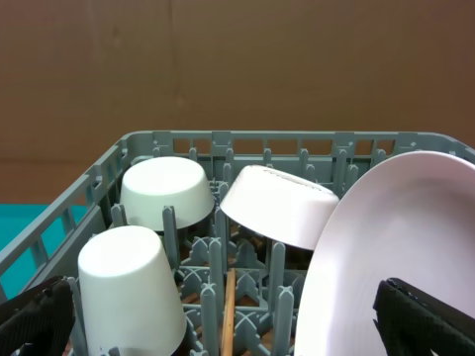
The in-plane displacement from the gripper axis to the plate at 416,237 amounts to 11.1 cm right and 3.9 cm down.
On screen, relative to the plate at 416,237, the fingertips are lower.
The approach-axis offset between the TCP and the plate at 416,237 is 8.4 cm.
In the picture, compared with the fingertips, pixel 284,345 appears lower.
